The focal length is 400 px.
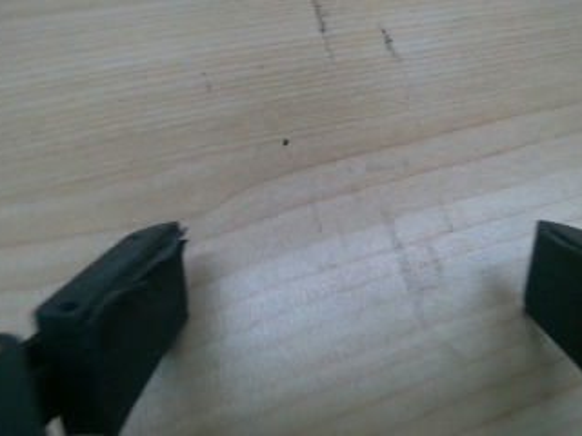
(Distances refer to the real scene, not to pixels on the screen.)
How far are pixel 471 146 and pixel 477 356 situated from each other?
2.48 inches

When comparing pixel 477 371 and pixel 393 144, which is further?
pixel 393 144

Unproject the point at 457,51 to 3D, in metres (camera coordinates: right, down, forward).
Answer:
(0.059, -0.059, 0.135)

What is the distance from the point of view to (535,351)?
96mm

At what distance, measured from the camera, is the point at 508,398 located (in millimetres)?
92

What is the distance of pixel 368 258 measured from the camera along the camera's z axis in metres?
0.107

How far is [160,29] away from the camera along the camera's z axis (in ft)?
0.471

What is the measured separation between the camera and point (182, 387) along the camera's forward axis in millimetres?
97

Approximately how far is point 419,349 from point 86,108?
12.4cm

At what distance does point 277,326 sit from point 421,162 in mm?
64

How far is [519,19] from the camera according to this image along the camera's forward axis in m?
0.140

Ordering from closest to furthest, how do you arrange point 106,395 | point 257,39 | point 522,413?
point 106,395
point 522,413
point 257,39

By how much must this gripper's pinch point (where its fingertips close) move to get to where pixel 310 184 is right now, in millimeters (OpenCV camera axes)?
(-11, -17, 4)

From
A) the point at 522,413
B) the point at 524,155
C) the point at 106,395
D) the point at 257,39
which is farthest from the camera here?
the point at 257,39

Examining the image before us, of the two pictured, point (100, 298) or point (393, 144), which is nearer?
point (100, 298)

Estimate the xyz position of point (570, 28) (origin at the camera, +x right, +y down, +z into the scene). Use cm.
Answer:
(10.2, -7.0, 13.7)

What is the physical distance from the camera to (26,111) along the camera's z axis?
5.15 inches

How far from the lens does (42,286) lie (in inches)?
4.27

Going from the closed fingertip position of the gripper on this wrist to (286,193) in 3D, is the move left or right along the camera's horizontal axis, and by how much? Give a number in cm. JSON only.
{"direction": "left", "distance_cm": 1.8}

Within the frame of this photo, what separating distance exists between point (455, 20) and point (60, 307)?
15.1 cm

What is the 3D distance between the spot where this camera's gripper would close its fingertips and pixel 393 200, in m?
0.018

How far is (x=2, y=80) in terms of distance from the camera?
0.136 meters

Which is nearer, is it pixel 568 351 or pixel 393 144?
pixel 568 351

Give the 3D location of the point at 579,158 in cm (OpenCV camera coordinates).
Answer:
(9.0, -1.8, 11.7)

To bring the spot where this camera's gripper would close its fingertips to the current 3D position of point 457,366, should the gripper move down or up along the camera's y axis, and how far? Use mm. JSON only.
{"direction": "down", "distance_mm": 30}

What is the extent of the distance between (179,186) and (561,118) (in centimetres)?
12.3

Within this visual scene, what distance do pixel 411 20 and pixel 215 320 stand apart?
0.405 ft
